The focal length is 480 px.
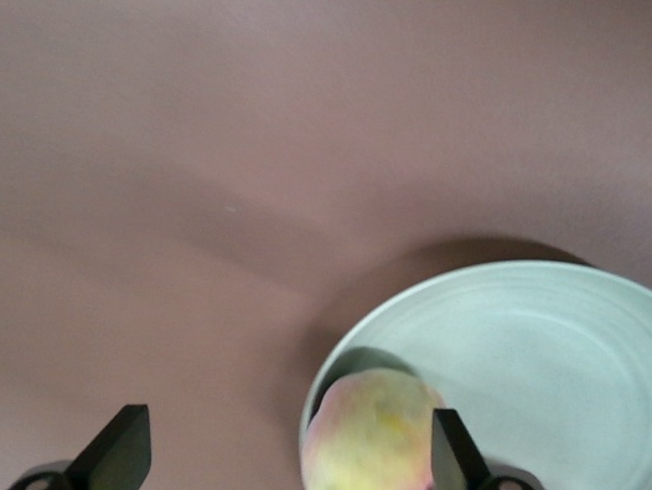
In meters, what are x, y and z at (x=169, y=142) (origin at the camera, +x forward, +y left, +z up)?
(0.253, 0.083, 0.054)

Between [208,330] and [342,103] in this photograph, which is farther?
[208,330]

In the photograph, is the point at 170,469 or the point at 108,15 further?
the point at 170,469

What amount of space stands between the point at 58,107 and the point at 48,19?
43 mm

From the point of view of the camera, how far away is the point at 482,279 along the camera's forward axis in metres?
0.243

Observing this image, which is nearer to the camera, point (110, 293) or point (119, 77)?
point (119, 77)

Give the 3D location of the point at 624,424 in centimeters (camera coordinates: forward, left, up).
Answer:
(26.5, -16.6, -10.0)

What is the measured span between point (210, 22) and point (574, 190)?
19.8 cm

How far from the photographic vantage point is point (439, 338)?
0.262 meters

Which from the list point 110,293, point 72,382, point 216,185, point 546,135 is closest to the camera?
point 546,135

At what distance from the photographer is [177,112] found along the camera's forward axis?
248 mm

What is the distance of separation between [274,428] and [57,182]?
19.2cm

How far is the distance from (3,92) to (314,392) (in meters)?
0.232

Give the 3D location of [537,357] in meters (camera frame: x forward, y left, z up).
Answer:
(0.260, -0.115, -0.062)

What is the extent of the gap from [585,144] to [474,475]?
181mm

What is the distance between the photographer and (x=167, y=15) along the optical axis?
235 millimetres

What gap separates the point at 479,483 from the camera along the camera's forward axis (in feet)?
0.368

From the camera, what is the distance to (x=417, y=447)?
21.7 centimetres

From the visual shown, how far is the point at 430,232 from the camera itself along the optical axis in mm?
252

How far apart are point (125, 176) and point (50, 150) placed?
0.044m

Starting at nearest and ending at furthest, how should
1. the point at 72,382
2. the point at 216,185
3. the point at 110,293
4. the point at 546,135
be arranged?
the point at 546,135, the point at 216,185, the point at 110,293, the point at 72,382

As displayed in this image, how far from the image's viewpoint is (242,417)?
0.975ft

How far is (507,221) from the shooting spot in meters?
0.245
